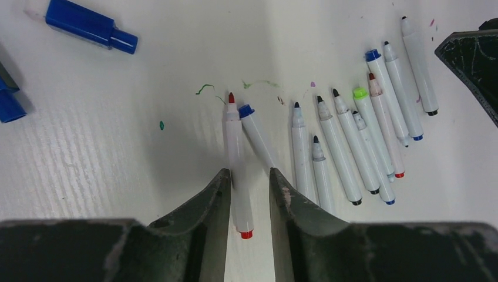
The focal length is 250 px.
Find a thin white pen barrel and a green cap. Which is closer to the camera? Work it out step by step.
Thin white pen barrel: at (241, 198), depth ~ 15.3 cm
Green cap: at (360, 92), depth ~ 17.8 cm
Depths: 15.3 < 17.8
Closer: thin white pen barrel
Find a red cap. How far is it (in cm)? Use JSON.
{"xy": [246, 235], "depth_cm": 15.7}
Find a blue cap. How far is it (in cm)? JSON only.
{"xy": [372, 55], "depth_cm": 17.8}
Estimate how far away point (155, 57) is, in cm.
13.0
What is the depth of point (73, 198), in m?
0.123
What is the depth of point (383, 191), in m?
0.198
